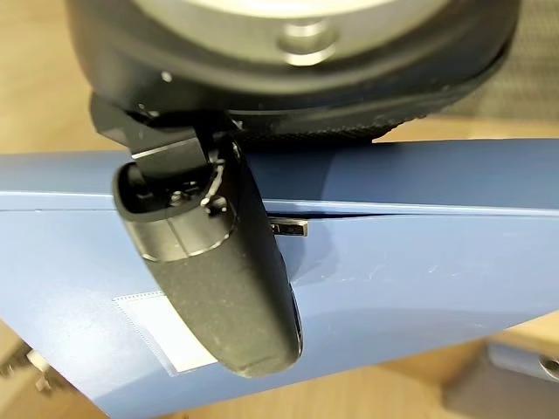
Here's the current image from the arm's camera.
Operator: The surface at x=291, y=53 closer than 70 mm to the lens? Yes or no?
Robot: Yes.
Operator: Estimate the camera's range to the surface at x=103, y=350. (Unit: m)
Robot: 0.147 m, roughly.
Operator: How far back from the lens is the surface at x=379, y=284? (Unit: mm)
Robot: It's 115 mm away.
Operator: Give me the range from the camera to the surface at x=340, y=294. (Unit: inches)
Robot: 4.7 in or so.
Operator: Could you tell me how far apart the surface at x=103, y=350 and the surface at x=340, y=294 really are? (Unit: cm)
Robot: My estimate is 13.4 cm.
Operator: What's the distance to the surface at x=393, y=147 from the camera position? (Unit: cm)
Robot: Looks like 11.8 cm.
